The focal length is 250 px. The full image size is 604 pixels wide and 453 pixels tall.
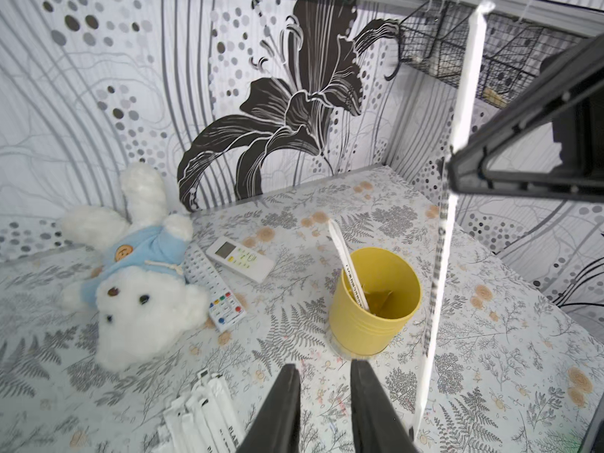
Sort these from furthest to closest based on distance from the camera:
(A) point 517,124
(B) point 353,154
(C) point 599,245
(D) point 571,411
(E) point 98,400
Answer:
(B) point 353,154, (C) point 599,245, (D) point 571,411, (E) point 98,400, (A) point 517,124

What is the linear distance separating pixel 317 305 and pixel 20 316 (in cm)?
45.8

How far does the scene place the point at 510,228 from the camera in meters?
0.63

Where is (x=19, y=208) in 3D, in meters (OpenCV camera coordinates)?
(-0.463, -0.028, 0.462)

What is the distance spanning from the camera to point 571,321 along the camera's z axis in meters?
0.52

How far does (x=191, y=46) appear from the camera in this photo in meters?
0.44

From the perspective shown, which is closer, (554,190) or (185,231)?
(554,190)

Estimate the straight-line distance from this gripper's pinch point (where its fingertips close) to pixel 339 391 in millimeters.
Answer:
353

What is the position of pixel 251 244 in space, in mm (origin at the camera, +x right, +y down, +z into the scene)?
(-107, 36, 564)

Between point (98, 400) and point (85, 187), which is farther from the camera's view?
point (85, 187)

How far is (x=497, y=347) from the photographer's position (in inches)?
18.13

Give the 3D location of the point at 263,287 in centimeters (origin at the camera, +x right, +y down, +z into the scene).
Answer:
(-7.1, 10.9, 49.5)

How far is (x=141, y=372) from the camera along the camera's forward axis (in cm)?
38.4

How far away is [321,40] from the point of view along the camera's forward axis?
1.769 ft

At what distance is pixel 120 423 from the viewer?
34.4 centimetres

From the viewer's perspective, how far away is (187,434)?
33.3 cm

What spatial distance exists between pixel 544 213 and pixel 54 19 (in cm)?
94.1

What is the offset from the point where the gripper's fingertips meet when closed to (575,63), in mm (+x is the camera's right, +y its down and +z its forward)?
(108, -116, 4)

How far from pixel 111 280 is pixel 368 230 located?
1.665 ft

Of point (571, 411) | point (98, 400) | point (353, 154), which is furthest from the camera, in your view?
point (353, 154)

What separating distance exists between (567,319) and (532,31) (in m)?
0.58

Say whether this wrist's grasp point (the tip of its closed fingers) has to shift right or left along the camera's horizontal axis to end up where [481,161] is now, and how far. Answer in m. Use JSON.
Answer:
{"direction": "right", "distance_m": 0.072}

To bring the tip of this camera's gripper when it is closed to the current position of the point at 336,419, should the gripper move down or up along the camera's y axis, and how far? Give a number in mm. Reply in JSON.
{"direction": "down", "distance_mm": 210}

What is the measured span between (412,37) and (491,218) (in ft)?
1.61

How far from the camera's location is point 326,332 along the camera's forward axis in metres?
0.45

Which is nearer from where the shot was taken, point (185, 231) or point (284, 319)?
point (185, 231)

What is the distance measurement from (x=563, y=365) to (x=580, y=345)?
0.276ft
